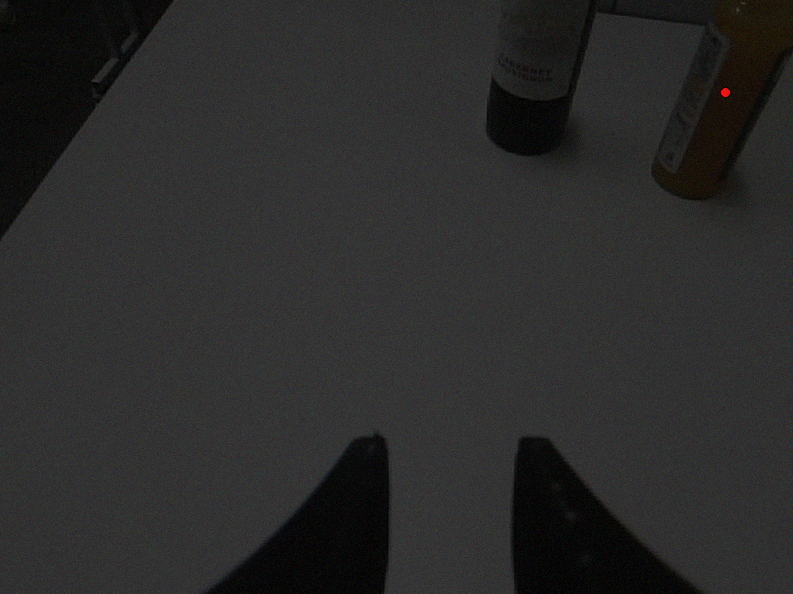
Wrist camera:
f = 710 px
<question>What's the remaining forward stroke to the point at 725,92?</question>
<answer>About 369 millimetres</answer>
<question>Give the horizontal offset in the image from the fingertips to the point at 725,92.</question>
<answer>Right: 176 millimetres</answer>
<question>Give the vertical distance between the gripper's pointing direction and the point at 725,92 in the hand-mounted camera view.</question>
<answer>Up: 39 millimetres</answer>
